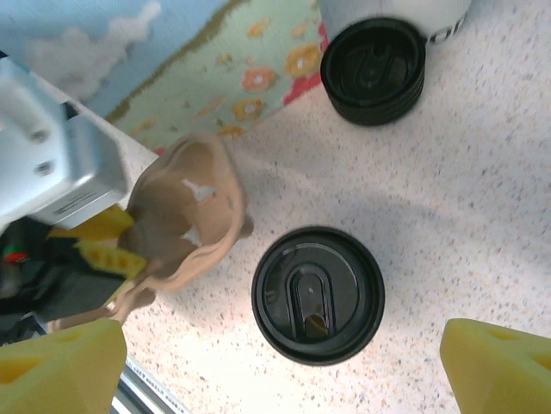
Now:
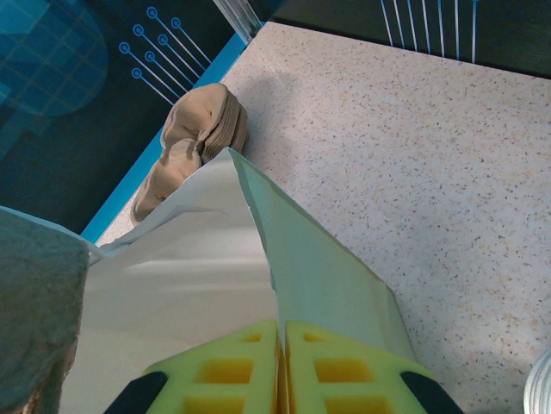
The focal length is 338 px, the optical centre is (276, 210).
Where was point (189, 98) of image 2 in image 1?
out of view
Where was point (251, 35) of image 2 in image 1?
out of view
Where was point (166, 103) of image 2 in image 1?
out of view
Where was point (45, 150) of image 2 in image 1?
out of view
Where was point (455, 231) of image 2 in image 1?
out of view
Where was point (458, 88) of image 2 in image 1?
out of view
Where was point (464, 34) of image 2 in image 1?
out of view
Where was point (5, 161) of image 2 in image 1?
out of view
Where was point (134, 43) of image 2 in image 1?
out of view
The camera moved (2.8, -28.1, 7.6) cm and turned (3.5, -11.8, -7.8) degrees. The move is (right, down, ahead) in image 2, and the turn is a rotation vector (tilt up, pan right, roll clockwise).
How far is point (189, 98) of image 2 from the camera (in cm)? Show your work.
Match in image 1: out of view, so can't triangulate
Estimated depth ≈ 47.5 cm
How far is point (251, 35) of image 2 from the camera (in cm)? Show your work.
Match in image 1: out of view, so can't triangulate
Estimated depth ≈ 65.4 cm
